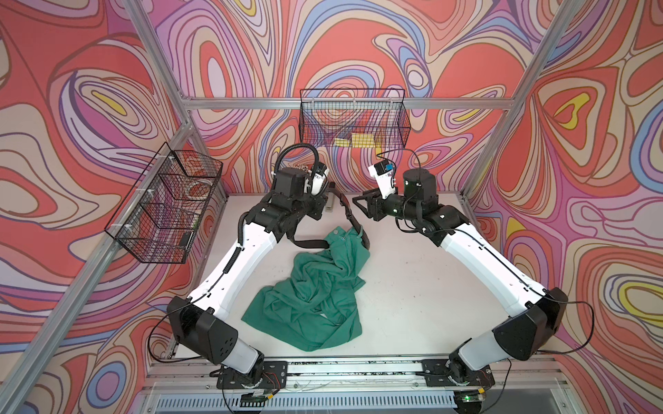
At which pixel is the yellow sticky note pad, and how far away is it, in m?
(361, 142), 0.853 m
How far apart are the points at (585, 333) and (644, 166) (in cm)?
44.2
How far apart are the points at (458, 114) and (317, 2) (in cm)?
62.5
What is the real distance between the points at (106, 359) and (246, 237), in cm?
50.7
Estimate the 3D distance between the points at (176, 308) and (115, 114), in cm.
56.7
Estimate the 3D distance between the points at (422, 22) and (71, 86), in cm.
91.2
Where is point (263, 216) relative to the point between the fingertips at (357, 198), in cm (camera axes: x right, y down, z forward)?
-21.5, 5.5, -21.1
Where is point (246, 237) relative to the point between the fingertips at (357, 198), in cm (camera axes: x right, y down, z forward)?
-24.0, 9.5, -23.9
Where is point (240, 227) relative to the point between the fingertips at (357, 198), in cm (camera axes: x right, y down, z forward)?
-25.3, 7.6, -23.5
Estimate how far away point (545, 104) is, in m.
0.81
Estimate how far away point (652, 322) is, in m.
0.53
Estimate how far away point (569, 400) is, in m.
0.72
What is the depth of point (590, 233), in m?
0.65
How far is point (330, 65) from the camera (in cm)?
85.3
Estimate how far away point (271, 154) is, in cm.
110.5
